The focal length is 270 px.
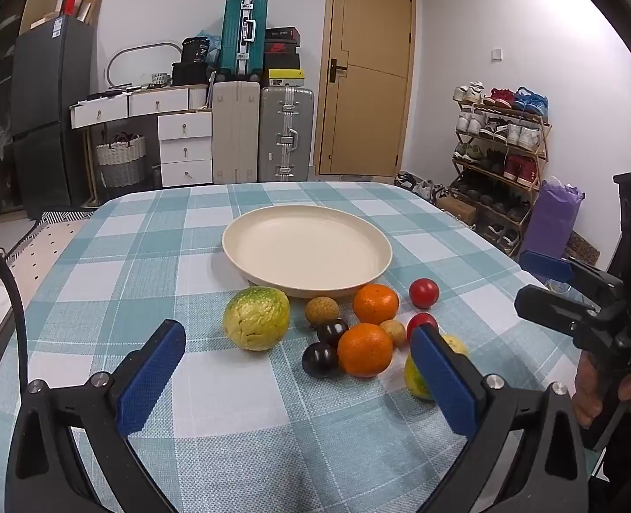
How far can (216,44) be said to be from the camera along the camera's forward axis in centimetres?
126.3

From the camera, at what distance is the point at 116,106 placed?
1.094 meters

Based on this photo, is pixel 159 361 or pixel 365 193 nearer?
pixel 159 361

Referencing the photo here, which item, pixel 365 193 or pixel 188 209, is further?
pixel 365 193

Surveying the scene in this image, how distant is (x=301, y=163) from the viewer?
5.705 feet

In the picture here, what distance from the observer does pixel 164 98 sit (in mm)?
1225

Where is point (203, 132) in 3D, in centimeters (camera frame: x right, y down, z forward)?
(-68.5, -76.2, 143.1)

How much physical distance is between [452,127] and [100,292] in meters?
2.468

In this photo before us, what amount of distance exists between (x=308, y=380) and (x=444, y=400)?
0.417ft

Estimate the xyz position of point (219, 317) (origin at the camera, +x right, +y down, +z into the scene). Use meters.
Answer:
(-0.086, 0.056, 0.228)

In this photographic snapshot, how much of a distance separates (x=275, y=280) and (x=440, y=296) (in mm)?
187

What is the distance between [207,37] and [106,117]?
0.824 m

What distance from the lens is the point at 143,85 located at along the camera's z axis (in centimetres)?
124.4

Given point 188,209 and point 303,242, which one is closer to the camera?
point 303,242

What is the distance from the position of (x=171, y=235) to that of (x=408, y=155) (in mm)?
2675

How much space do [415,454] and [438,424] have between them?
0.101 ft

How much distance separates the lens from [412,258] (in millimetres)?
352

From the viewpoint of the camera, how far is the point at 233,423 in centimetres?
14.6

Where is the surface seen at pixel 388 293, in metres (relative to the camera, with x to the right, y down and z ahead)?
(0.065, 0.033, 0.232)

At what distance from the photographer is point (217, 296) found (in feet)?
0.823

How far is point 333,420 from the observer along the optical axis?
0.516ft

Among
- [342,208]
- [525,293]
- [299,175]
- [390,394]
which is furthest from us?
[299,175]

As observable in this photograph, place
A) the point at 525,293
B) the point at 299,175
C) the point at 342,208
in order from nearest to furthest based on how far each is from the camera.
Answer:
the point at 525,293
the point at 342,208
the point at 299,175
